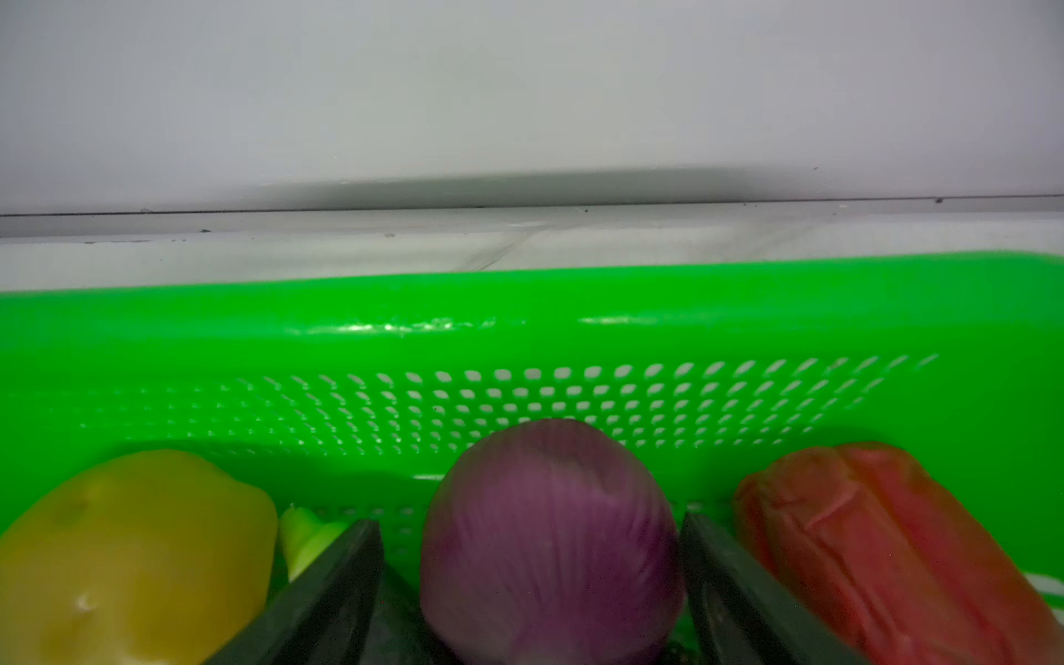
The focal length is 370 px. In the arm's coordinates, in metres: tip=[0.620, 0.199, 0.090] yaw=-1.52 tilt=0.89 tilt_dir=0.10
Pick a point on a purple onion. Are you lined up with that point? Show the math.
Purple onion: pixel (553, 547)
Where the gripper would land, going straight down: (521, 535)
Gap right in the image ≈ 0.008 m
Gap up in the image ≈ -0.001 m
Image right, in the arm's axes = (cos(yaw), sin(yaw)) = (cos(-1.52), sin(-1.52)) = (0.051, -0.999)
Image up, in the arm's axes = (-sin(yaw), cos(yaw)) = (0.999, 0.051)
Move = gap right × image right + gap up × image up = 0.008 × (0.051, -0.999) + (-0.001) × (0.999, 0.051) = (-0.001, -0.008) m
Target = tip + move = (0.620, 0.199) + (-0.001, -0.008) = (0.619, 0.191) m
Distance to move = √((-0.001)² + (-0.008)²) = 0.008 m
Lined up (within 0.02 m)? 0.008 < 0.02, so yes
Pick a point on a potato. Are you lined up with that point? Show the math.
Potato: pixel (132, 553)
Where the gripper would land, going straight down: (521, 535)
Gap right in the image ≈ -0.109 m
Gap up in the image ≈ -0.004 m
Image right, in the arm's axes = (cos(yaw), sin(yaw)) = (cos(-1.52), sin(-1.52)) = (0.051, -0.999)
Image up, in the arm's axes = (-sin(yaw), cos(yaw)) = (0.999, 0.051)
Move = gap right × image right + gap up × image up = -0.109 × (0.051, -0.999) + (-0.004) × (0.999, 0.051) = (-0.010, 0.109) m
Target = tip + move = (0.620, 0.199) + (-0.010, 0.109) = (0.610, 0.308) m
Distance to move = √((-0.010)² + 0.109²) = 0.109 m
Lined up (within 0.02 m)? 0.109 ≥ 0.02, so no
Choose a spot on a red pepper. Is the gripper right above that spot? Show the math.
Red pepper: pixel (864, 547)
Where the gripper would land, going straight down: (521, 535)
Gap right in the image ≈ 0.089 m
Gap up in the image ≈ -0.004 m
Image right, in the arm's axes = (cos(yaw), sin(yaw)) = (cos(-1.52), sin(-1.52)) = (0.051, -0.999)
Image up, in the arm's axes = (-sin(yaw), cos(yaw)) = (0.999, 0.051)
Move = gap right × image right + gap up × image up = 0.089 × (0.051, -0.999) + (-0.004) × (0.999, 0.051) = (0.001, -0.089) m
Target = tip + move = (0.620, 0.199) + (0.001, -0.089) = (0.621, 0.110) m
Distance to move = √(0.001² + (-0.089)²) = 0.089 m
Lined up (within 0.02 m)? 0.089 ≥ 0.02, so no
